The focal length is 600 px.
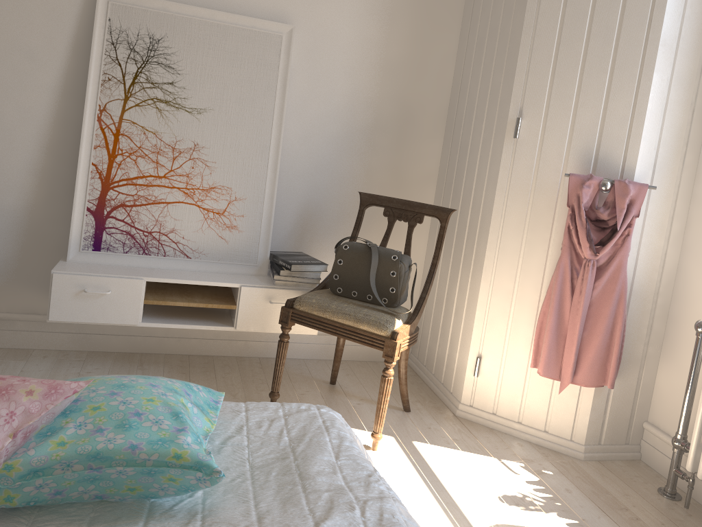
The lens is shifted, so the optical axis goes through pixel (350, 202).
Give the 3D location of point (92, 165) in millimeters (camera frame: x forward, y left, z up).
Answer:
(2580, 1104, 160)

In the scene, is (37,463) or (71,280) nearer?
(37,463)

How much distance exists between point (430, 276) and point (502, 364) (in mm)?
486

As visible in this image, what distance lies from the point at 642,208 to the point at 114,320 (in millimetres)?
2140

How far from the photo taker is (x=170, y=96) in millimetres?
2665

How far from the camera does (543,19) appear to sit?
2.45 meters

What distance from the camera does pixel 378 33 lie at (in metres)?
2.95

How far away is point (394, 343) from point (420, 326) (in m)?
0.97

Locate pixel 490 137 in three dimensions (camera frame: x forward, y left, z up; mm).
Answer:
(2652, -612, 284)

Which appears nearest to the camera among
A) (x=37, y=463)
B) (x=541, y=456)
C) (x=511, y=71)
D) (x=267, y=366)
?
(x=37, y=463)

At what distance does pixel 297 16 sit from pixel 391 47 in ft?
1.58

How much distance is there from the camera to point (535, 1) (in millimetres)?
2464

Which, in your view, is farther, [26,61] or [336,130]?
[336,130]

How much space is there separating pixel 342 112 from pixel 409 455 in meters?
1.57

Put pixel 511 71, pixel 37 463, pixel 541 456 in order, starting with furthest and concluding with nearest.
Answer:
pixel 511 71 > pixel 541 456 > pixel 37 463

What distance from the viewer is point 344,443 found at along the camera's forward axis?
1.22 metres

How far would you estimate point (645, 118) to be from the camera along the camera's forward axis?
7.47 feet

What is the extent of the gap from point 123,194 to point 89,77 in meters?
0.51

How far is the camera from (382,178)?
3055mm

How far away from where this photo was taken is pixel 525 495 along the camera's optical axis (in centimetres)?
207

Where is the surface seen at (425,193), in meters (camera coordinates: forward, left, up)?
(3.13, -0.38, 0.04)

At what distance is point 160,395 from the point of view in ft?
3.39

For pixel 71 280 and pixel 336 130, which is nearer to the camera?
pixel 71 280
